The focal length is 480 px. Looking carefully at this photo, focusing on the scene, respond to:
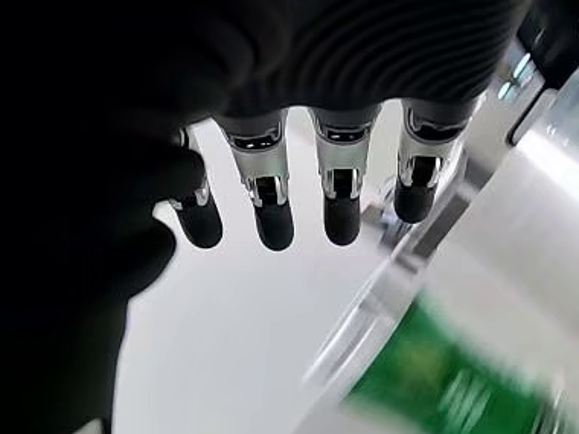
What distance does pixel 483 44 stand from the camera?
0.246 feet

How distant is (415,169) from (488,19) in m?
0.087

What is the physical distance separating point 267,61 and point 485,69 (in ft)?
0.127

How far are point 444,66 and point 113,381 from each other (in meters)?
0.067

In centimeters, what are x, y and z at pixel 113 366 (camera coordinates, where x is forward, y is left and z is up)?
(6.1, 2.2, -1.9)

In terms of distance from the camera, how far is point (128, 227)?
5.6 centimetres

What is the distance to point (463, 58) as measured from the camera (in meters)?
0.077

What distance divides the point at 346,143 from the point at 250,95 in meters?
0.066

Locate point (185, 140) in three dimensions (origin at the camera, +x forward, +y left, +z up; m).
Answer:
(0.067, 0.013, 0.010)

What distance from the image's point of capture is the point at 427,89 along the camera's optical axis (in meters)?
0.083

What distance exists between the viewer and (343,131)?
133mm

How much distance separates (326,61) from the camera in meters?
0.075

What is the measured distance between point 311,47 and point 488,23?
0.082 ft

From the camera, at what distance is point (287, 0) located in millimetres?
58

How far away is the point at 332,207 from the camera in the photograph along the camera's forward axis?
18.1 centimetres

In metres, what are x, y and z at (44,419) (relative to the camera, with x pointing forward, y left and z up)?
(0.055, 0.028, -0.023)

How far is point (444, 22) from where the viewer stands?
7.0cm

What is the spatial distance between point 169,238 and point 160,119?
1.5 centimetres
